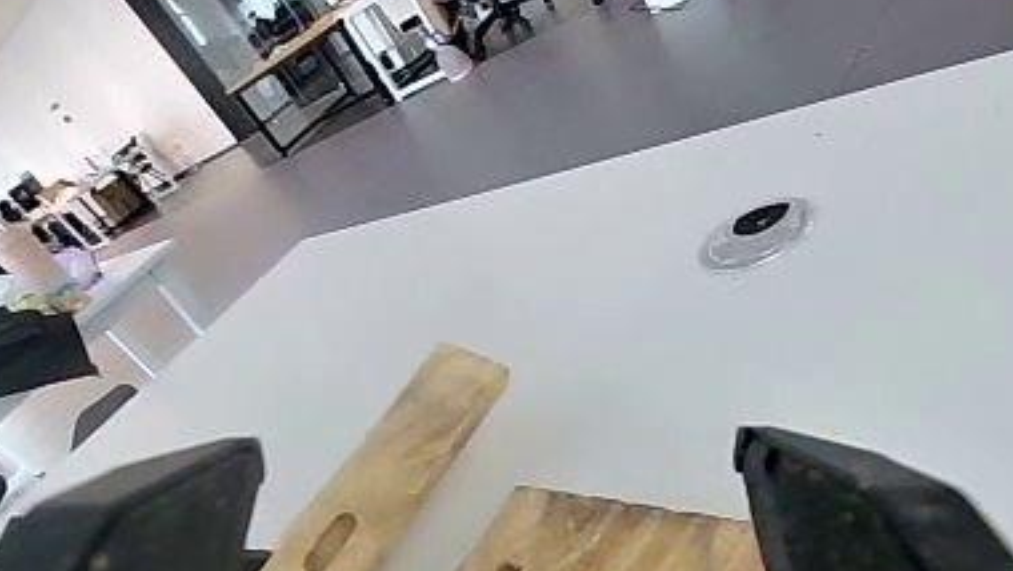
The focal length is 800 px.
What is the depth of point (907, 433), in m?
0.26
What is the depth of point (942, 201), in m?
0.33
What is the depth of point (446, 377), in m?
0.41
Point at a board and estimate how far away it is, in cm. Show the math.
Position in the image: (350, 526)
Edge pixels: (323, 489), (398, 541)
Size in the image = √((398 − 323)² + (541 − 489)²) = 91 px
True size ≈ 4.1 cm
Depth = focal length × true size / size in the image = 800 × 4.1 / 91 = 36.0 cm
